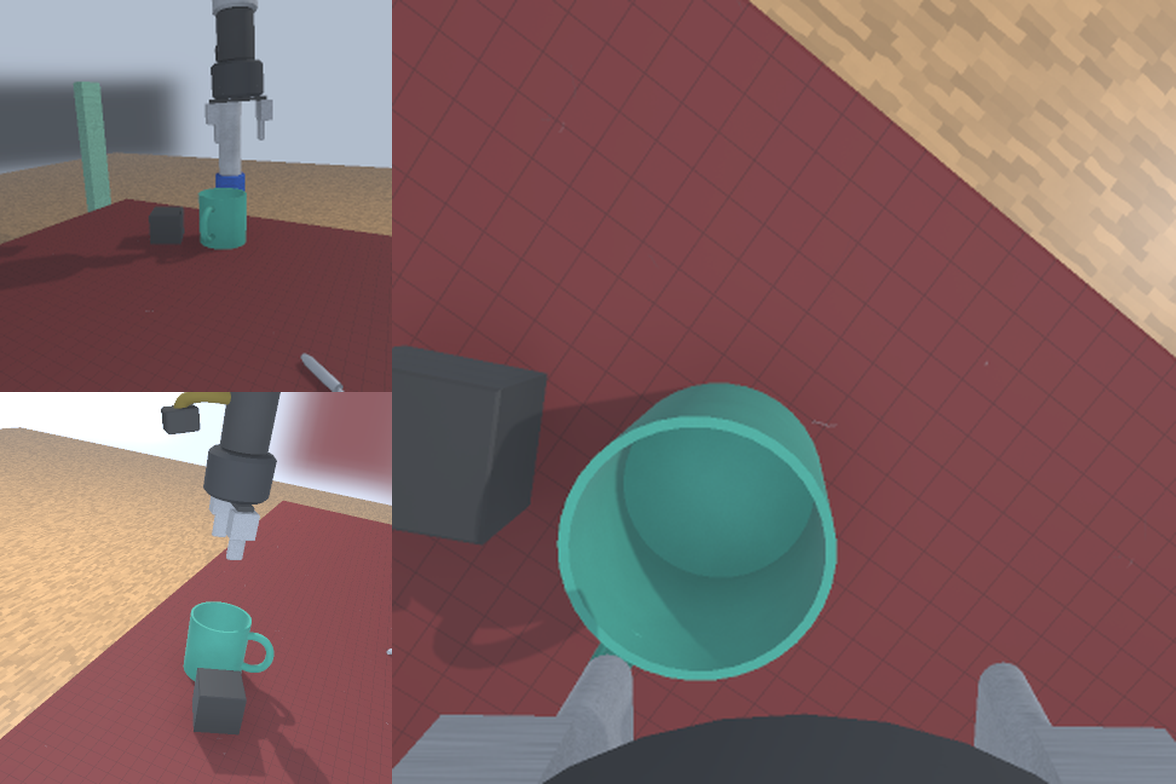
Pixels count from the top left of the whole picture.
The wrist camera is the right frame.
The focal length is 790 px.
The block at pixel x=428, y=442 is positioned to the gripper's left.
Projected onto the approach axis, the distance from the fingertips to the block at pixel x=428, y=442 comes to 11.0 centimetres.
